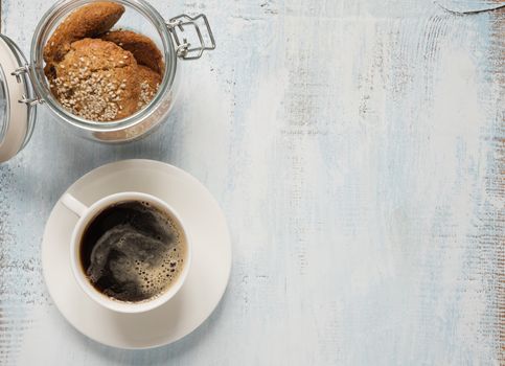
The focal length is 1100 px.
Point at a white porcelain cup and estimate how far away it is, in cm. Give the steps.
Pixel: (76, 242)
Endpoints: (69, 193), (162, 303)
Size in the image = sqrt((162 - 69)^2 + (303 - 193)^2) = 144 px
Real size ≈ 10.4 cm
Distance = focal length * real size / size in the image = 1100 * 10.4 / 144 = 79.4 cm
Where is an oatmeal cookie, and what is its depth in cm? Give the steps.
Pixel: (97, 81)
Endpoints: (59, 63), (138, 99)
Size in the image = sqrt((138 - 59)^2 + (99 - 63)^2) = 87 px
Real size ≈ 6.3 cm
Distance = focal length * real size / size in the image = 1100 * 6.3 / 87 = 79.7 cm
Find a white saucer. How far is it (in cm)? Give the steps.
Pixel: (194, 283)
Endpoints: (82, 332), (201, 185)
Size in the image = sqrt((201 - 82)^2 + (332 - 185)^2) = 189 px
Real size ≈ 14.3 cm
Distance = focal length * real size / size in the image = 1100 * 14.3 / 189 = 83.2 cm
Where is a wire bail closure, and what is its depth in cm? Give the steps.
Pixel: (184, 43)
Endpoints: (175, 17), (203, 52)
Size in the image = sqrt((203 - 175)^2 + (52 - 17)^2) = 45 px
Real size ≈ 3.4 cm
Distance = focal length * real size / size in the image = 1100 * 3.4 / 45 = 83.1 cm
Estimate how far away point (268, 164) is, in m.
0.874
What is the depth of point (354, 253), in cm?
88.0
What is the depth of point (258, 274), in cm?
87.2
